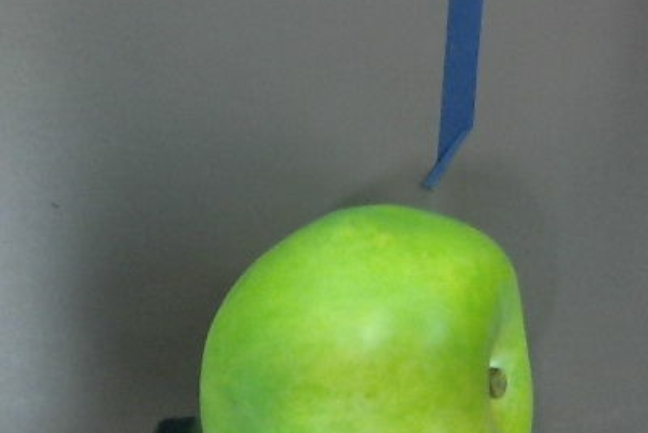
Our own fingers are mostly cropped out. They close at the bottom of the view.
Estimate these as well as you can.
The green apple — depth? Give it in centimeters. Answer: 15.7 cm
In the wrist view, how should the gripper be shifted to sit in line with the green apple? Give it in centimeters. Answer: left: 1.2 cm; up: 1.3 cm
